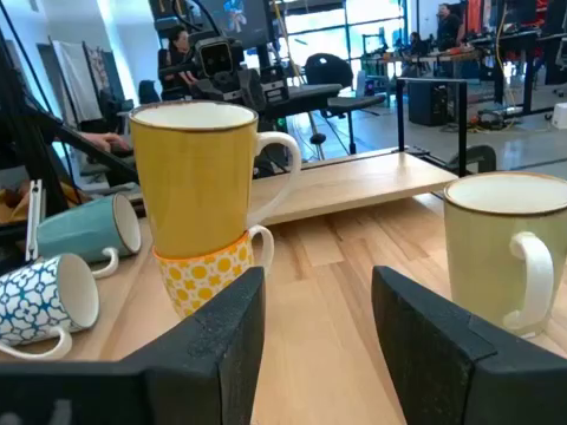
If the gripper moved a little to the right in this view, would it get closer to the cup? No
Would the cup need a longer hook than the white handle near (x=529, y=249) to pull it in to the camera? Yes
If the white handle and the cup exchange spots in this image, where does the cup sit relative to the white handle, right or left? Right
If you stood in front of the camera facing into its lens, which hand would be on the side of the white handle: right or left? Left
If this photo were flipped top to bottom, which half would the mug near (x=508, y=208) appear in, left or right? Right
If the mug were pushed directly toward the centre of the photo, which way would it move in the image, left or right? Left
